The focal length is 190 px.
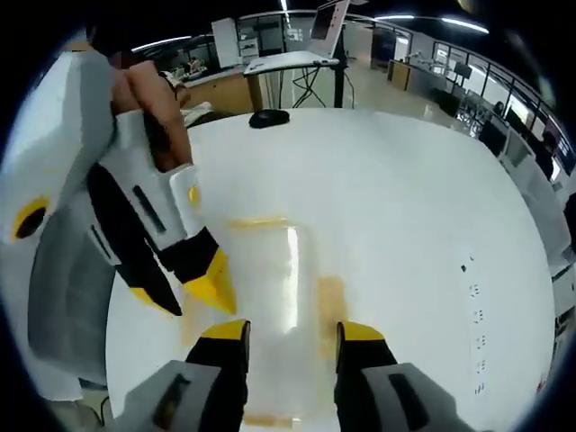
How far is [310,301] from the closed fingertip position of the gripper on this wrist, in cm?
8.0

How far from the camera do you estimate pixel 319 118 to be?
0.43 metres

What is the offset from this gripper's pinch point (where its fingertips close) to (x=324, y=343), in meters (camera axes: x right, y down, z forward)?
(0.026, 0.067, 0.048)

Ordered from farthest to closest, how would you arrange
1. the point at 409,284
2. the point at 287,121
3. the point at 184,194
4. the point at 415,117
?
the point at 415,117 → the point at 287,121 → the point at 409,284 → the point at 184,194

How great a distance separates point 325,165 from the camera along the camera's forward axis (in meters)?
0.32

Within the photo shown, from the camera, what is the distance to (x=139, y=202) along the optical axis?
2.56 inches

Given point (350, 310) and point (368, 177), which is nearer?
point (350, 310)

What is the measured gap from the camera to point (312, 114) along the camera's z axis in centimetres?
44.2

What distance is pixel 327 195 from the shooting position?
0.923 feet

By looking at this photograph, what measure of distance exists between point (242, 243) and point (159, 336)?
0.589 ft

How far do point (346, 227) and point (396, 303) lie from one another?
0.397ft

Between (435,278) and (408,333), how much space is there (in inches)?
3.40

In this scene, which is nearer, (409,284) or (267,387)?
(267,387)

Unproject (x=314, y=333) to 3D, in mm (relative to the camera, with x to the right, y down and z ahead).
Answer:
(27, 113, 182)

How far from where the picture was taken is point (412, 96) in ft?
8.58

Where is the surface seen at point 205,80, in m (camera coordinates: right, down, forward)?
(-0.749, -1.333, 1.185)

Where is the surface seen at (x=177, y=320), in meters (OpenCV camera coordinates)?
(-0.143, 0.118, 0.193)

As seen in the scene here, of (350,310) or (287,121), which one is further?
(287,121)

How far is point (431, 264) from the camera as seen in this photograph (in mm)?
208

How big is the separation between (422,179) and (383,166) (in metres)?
0.09

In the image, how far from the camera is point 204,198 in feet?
0.98

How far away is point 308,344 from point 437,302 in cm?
17.7

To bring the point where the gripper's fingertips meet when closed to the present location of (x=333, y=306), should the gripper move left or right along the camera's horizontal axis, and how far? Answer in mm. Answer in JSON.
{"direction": "right", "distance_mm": 38}

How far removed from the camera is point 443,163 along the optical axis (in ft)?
1.06

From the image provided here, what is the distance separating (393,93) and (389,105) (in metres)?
1.03

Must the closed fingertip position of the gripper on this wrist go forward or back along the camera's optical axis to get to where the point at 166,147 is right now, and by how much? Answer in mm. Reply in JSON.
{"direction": "back", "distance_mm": 53}

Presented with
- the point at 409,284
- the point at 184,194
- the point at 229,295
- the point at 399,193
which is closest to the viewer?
the point at 184,194
